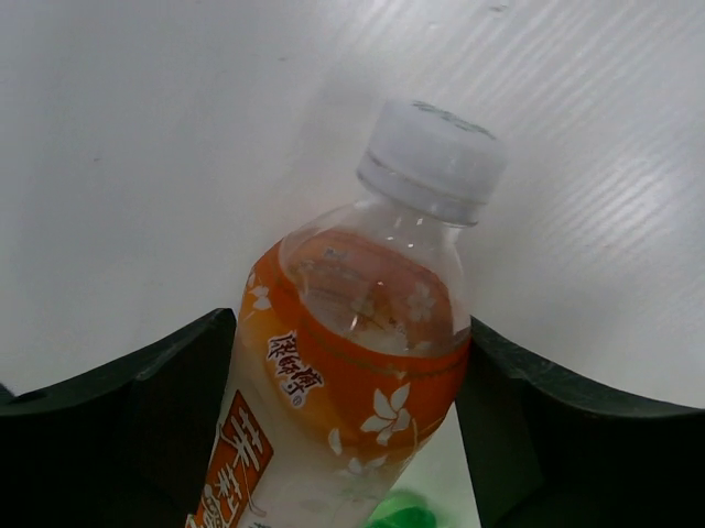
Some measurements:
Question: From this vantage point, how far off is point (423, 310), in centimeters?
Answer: In camera coordinates, point (423, 310) has a depth of 10.8 cm.

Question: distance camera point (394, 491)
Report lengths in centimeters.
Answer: From the viewpoint of this photo, point (394, 491) is 19.3 cm away.

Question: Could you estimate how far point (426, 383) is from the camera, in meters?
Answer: From the lens, point (426, 383) is about 0.103 m away.

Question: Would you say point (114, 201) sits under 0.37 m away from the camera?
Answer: Yes

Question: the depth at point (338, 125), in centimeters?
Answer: Looking through the camera, point (338, 125) is about 13.3 cm away.

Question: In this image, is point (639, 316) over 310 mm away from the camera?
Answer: No

